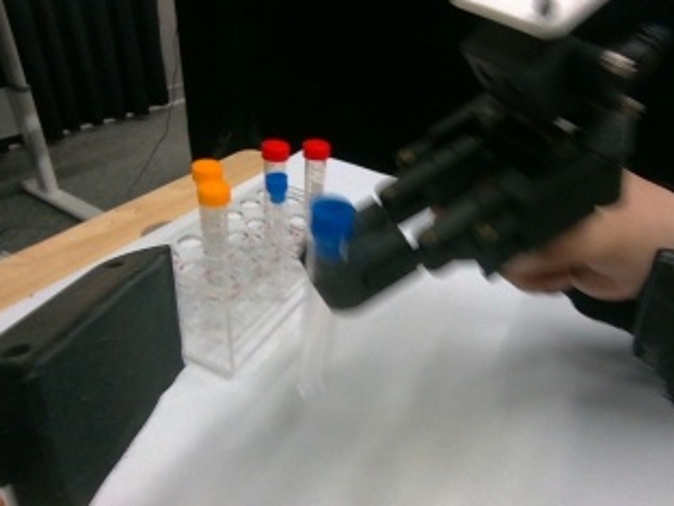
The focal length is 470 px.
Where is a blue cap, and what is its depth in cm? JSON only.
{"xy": [333, 208], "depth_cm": 17.7}
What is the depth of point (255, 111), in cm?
153.9
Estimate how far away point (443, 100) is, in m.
1.068
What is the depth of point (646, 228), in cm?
21.4
